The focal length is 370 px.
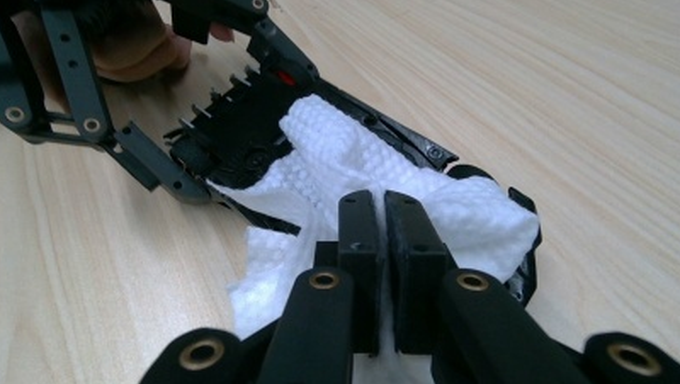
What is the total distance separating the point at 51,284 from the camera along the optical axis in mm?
149

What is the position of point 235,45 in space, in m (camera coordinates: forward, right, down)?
(0.252, -0.072, -0.101)

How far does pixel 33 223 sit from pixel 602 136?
0.901ft

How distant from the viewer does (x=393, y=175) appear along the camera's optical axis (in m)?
0.11

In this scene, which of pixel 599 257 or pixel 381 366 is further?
pixel 599 257

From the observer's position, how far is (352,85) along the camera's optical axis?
0.711 ft

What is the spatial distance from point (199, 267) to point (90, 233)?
57mm

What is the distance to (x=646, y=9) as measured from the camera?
248 millimetres

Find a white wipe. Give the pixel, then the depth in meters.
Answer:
(345, 172), 0.106 meters

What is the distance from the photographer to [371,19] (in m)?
0.26

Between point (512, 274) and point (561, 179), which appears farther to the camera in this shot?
point (561, 179)

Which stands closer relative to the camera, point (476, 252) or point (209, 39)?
point (476, 252)

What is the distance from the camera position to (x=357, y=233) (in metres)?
0.08

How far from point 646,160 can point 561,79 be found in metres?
0.07

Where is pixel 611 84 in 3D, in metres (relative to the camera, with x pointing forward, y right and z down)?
(0.204, 0.150, -0.060)

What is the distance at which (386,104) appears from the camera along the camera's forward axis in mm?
204

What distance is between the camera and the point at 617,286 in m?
0.14

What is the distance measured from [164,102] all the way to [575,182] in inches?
8.74
